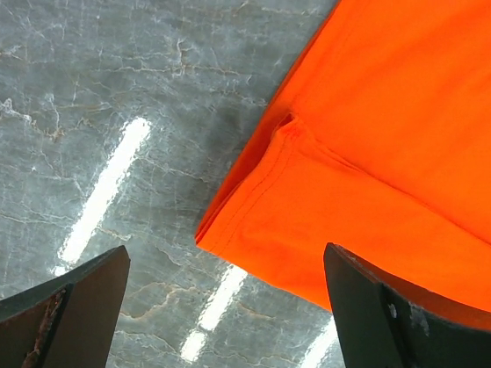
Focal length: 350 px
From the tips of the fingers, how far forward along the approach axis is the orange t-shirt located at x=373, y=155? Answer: 4.0 in.
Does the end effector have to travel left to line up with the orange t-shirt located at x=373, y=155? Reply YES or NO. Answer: NO.
